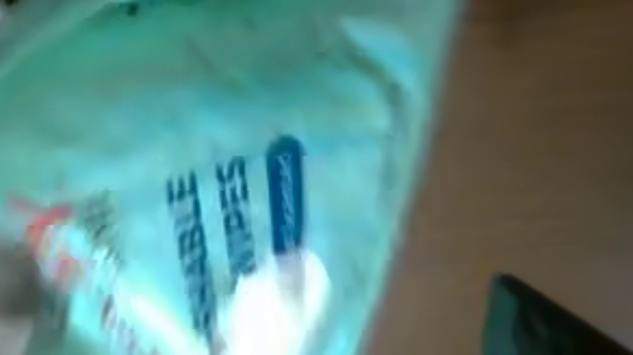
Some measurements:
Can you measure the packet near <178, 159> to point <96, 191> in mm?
10mm
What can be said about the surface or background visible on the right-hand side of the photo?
It is a plain brown surface, possibly wooden.
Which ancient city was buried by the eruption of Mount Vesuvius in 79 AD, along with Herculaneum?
Pompeii.
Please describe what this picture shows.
The picture is a blurry close-up of a shiny, pale turquoise packet with dark blue lettering, lying beside a brown area, with a dark object at the lower right.
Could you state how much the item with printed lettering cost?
The photo cannot show its price.
